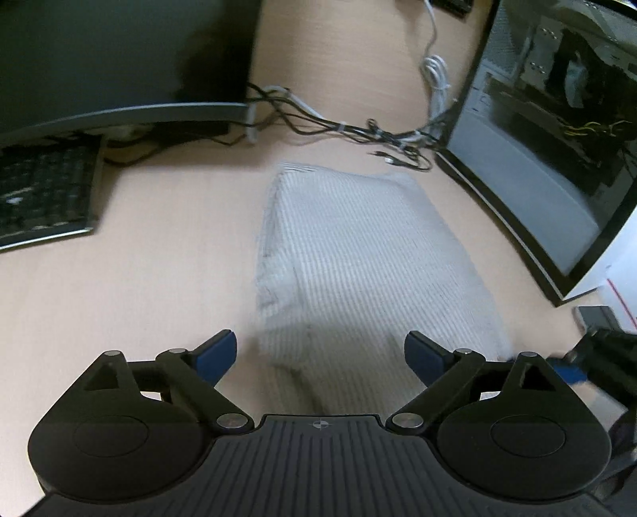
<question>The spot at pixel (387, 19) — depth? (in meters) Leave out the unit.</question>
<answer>0.364</answer>
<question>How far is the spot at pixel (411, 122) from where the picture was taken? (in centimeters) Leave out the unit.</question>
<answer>52.4</answer>
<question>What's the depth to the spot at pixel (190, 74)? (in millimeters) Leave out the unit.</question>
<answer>219</answer>
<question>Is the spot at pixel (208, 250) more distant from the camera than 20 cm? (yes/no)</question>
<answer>Yes</answer>
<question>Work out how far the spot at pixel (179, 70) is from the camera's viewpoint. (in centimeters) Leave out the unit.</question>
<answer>21.2</answer>
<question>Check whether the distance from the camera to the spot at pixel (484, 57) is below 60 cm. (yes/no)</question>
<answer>Yes</answer>
